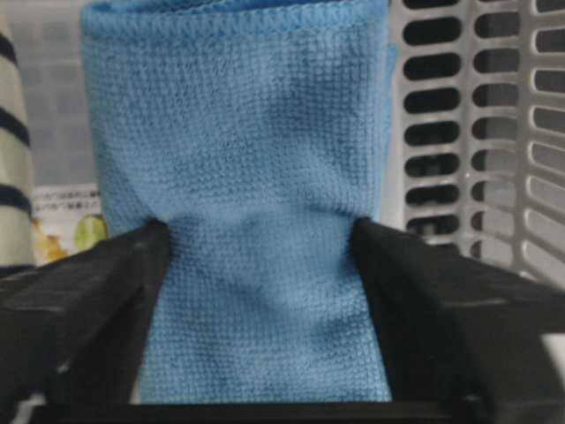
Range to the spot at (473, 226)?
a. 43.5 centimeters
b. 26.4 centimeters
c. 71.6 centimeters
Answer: b
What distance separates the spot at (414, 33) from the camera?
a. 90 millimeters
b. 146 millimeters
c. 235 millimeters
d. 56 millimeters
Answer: c
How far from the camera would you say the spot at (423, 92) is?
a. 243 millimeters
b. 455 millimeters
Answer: a
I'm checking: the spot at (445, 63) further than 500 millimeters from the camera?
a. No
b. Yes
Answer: a
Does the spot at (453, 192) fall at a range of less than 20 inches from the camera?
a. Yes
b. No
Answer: a
